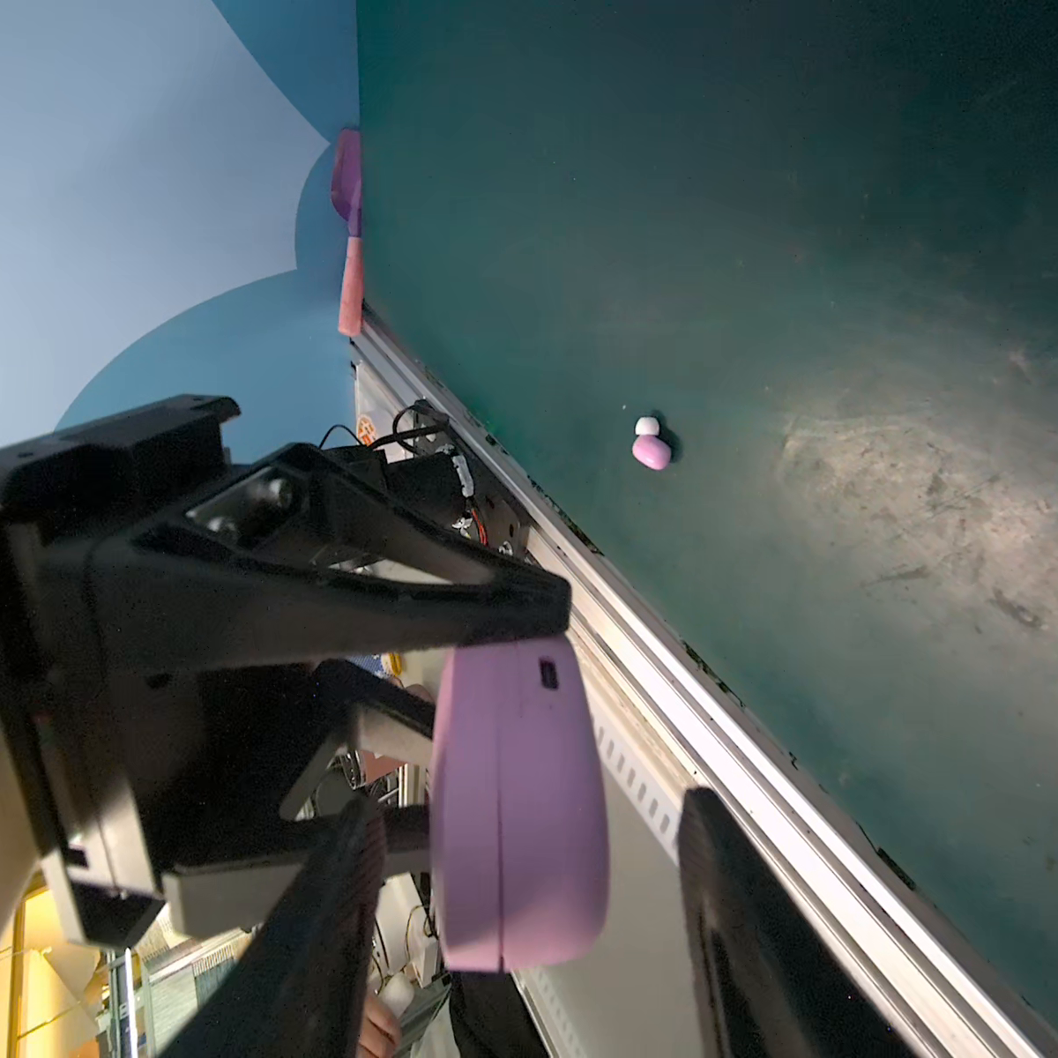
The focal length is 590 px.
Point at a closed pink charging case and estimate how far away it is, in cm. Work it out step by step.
Pixel: (517, 816)
Opposite edges: (430, 810), (605, 799)
Span in the image = √((605 − 430)² + (810 − 799)²) = 175 px
True span ≈ 2.8 cm
Depth = focal length × true span / span in the image = 590 × 2.8 / 175 = 9.4 cm
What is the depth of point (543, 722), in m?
0.100
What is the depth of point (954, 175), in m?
0.186
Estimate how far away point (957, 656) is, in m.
0.213
